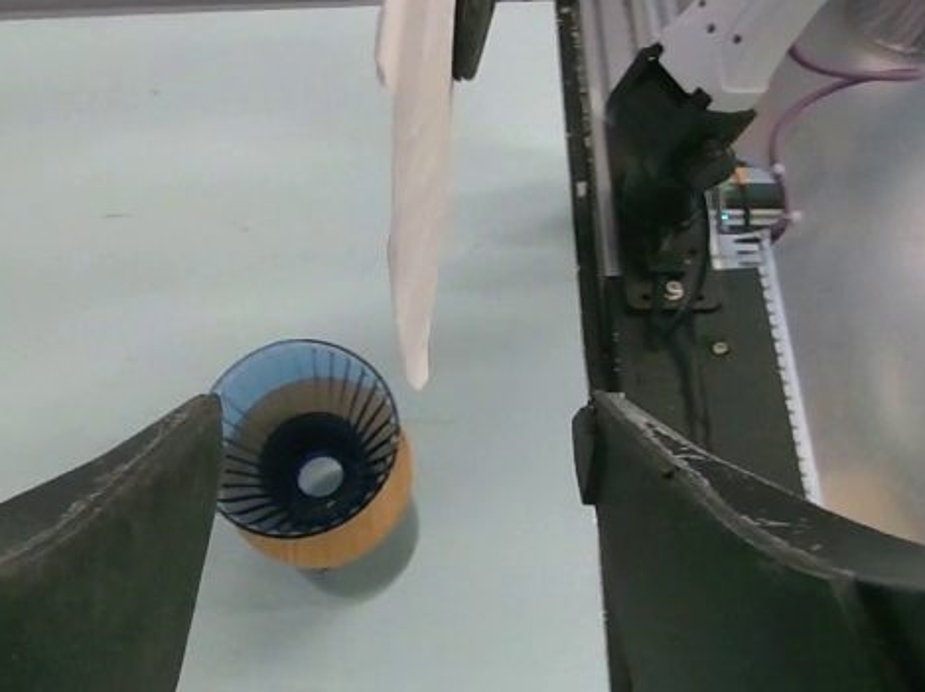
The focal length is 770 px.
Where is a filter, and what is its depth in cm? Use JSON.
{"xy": [316, 472], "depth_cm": 42.4}
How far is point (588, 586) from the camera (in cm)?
50.2
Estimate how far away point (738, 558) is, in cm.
8.2
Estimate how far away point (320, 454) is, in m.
0.425
